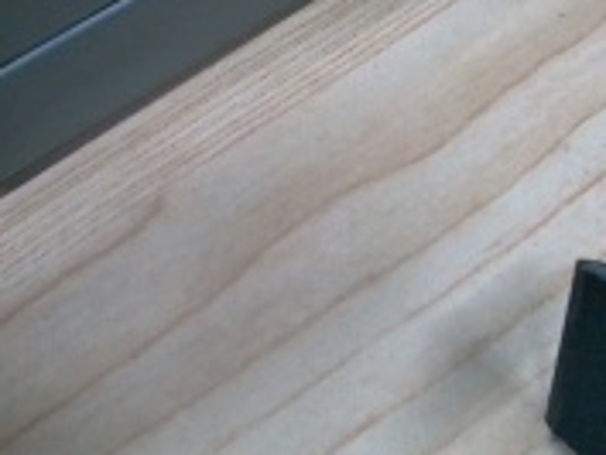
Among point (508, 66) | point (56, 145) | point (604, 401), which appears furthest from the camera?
point (508, 66)

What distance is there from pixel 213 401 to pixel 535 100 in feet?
0.296

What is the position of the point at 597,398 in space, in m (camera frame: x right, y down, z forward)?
(0.034, 0.020, 0.096)

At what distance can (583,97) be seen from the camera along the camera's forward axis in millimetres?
164

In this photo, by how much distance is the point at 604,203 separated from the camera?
15.1 centimetres

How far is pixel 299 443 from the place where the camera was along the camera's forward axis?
0.118 meters

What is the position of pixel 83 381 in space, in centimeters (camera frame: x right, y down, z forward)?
(-3.5, 2.5, 11.6)

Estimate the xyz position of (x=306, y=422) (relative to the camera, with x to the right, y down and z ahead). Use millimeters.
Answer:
(0, 31, 120)

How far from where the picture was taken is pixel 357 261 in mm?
136

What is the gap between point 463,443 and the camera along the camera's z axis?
12.3 cm

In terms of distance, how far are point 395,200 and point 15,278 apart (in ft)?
0.231

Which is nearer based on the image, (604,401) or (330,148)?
(604,401)

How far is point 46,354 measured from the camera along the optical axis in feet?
0.383

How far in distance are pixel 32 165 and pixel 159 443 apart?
57 mm

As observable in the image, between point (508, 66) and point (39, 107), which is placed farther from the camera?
point (508, 66)

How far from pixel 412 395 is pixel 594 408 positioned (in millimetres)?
34

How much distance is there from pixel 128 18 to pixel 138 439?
0.219ft

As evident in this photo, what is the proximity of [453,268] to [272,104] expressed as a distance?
0.152ft

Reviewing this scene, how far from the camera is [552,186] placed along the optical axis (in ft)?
0.496

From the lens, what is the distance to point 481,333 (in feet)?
0.437

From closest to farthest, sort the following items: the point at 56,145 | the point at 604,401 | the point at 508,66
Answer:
the point at 604,401 → the point at 56,145 → the point at 508,66

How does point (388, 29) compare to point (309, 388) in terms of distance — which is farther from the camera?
point (388, 29)

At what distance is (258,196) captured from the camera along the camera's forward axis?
5.47 inches
